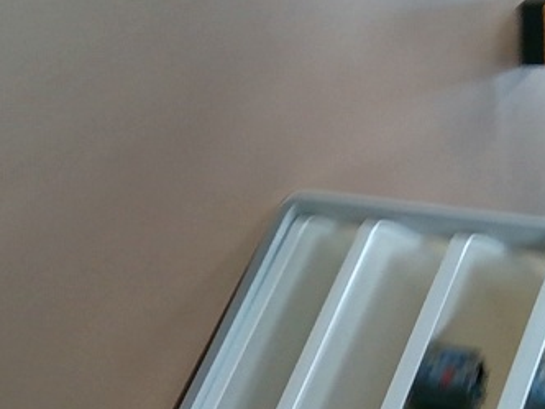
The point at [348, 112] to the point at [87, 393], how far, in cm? 31.3 cm
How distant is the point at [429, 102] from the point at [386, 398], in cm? 37.8 cm
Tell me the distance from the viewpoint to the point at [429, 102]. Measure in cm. 65.5 cm
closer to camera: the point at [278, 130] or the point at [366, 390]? the point at [366, 390]
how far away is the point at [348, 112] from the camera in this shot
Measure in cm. 55.3 cm
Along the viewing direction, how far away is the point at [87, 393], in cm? 38.2 cm
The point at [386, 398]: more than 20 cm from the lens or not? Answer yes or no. yes
